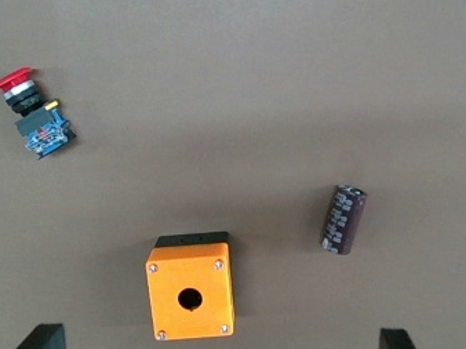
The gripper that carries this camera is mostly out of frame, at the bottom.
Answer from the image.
The lateral correction needed for the orange box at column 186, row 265 is to the left.
The orange box lies at roughly 47.2 cm from the camera.
